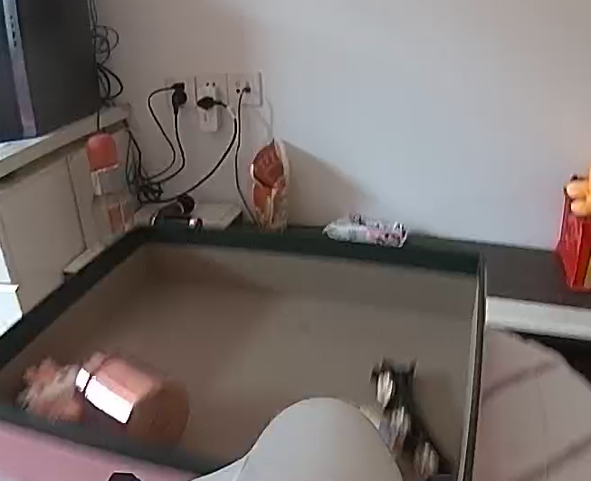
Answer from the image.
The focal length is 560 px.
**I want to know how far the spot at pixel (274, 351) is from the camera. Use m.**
0.37

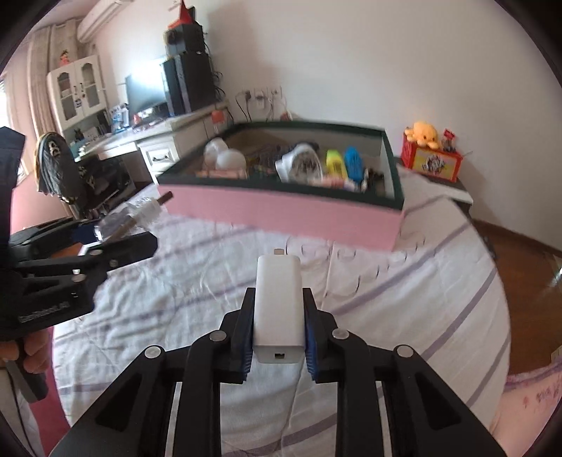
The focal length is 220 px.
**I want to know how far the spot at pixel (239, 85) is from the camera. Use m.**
1.10

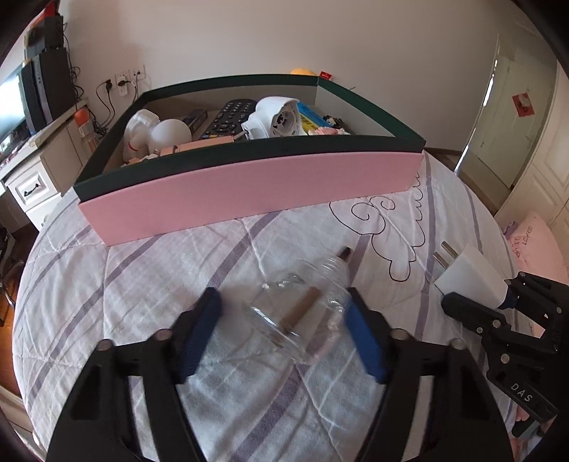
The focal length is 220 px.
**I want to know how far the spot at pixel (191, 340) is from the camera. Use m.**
0.07

